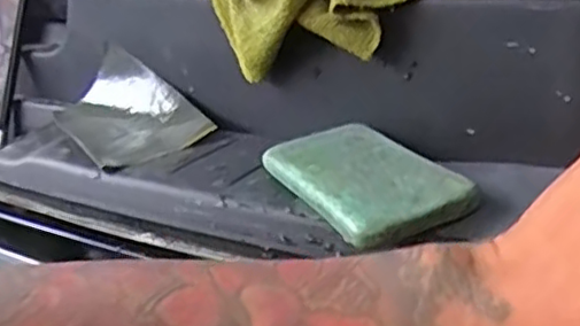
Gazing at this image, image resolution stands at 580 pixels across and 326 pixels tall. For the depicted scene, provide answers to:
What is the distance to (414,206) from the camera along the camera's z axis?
0.977 ft

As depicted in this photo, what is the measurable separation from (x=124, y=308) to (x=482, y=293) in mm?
105

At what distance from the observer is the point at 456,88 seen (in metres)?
0.361

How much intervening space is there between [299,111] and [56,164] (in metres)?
0.145

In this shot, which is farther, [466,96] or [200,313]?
[466,96]

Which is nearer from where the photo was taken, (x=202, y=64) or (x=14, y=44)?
(x=202, y=64)

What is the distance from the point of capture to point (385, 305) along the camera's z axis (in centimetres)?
21.5

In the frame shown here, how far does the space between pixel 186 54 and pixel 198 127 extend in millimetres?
51

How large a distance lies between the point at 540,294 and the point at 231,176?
0.208 m

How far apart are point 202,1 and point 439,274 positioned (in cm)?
27.3

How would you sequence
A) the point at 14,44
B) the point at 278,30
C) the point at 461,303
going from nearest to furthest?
the point at 461,303
the point at 278,30
the point at 14,44

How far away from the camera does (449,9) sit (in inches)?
13.99

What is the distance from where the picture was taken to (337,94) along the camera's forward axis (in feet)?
1.299

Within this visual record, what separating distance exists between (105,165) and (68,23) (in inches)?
6.60

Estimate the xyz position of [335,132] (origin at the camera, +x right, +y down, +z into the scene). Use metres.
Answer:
(0.024, -0.016, 0.382)

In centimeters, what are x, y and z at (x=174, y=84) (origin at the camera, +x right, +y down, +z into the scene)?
(-7.4, -5.0, 47.6)

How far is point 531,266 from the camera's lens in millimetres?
208

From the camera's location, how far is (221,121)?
1.461 ft

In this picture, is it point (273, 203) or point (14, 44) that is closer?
point (273, 203)

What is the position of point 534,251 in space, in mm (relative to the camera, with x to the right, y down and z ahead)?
(70, 25, 211)

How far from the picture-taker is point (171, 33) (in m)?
0.466

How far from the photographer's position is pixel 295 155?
363 millimetres

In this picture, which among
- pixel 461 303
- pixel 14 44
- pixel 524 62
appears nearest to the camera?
pixel 461 303
